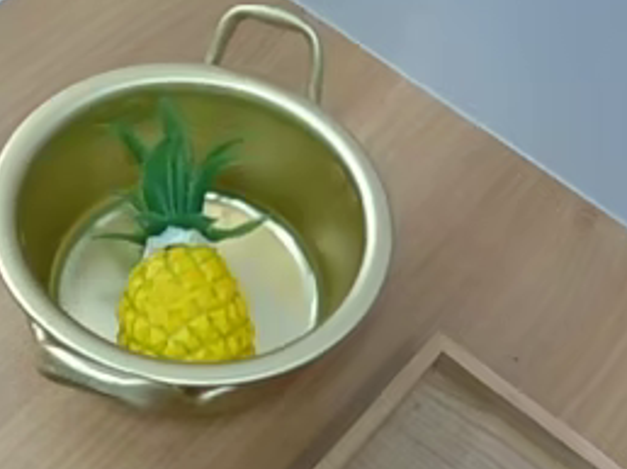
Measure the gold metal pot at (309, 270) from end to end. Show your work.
Real span ≈ 16.0 cm
Edges: (16, 298), (360, 149)
Span in the image = sqrt((360 - 16)^2 + (298 - 149)^2) = 375 px
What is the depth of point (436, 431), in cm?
42.9
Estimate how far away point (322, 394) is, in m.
0.438
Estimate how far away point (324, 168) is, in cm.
42.8
